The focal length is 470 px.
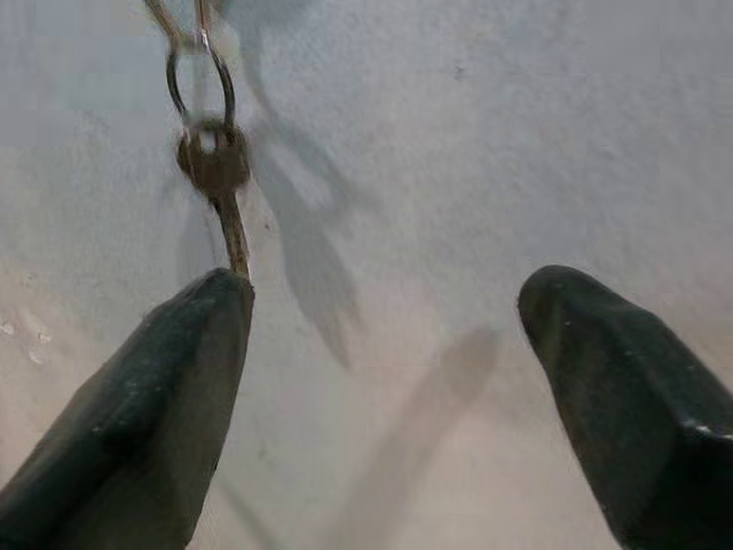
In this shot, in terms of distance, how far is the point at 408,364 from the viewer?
143 mm

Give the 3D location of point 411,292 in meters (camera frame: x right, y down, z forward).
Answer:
(0.015, 0.007, 0.129)

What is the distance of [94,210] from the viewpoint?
17.8 centimetres

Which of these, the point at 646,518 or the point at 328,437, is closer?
the point at 646,518

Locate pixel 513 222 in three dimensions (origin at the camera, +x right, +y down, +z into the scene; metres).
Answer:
(0.035, -0.010, 0.104)

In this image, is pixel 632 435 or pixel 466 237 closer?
pixel 632 435

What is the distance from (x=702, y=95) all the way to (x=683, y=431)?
0.190 feet

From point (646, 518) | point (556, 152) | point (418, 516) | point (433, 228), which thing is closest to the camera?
point (646, 518)

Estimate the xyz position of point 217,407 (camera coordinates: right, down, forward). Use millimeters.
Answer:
(-24, 23, 78)

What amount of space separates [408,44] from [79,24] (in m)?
0.10

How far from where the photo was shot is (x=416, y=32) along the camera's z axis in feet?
0.32

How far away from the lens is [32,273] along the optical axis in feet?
0.74

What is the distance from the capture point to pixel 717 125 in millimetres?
80

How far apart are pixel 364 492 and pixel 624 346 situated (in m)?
0.14

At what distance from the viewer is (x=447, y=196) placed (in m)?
0.11

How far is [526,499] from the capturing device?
143 mm

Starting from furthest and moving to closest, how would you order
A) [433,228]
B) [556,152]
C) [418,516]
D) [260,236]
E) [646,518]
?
[418,516] → [260,236] → [433,228] → [556,152] → [646,518]

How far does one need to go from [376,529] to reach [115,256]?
155 millimetres

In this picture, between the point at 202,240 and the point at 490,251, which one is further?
the point at 202,240

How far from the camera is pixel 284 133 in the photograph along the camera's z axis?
12.3 cm

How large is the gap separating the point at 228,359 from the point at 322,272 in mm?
59

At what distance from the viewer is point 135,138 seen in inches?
5.80

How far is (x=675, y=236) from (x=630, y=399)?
0.126 ft
